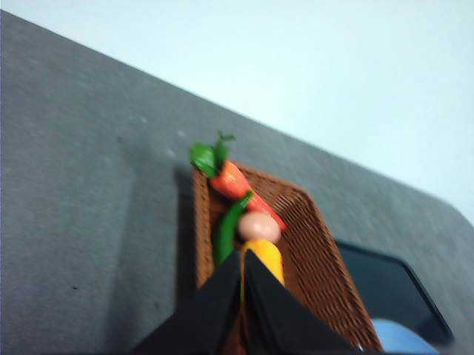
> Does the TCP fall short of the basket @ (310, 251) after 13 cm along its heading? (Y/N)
Y.
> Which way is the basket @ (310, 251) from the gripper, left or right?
In this image, the basket @ (310, 251) sits on the gripper's right.
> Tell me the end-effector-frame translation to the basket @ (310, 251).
Measured from the fingertips in the tool frame, the basket @ (310, 251) lies 9.1 cm right, 18.1 cm down and 28.4 cm forward.
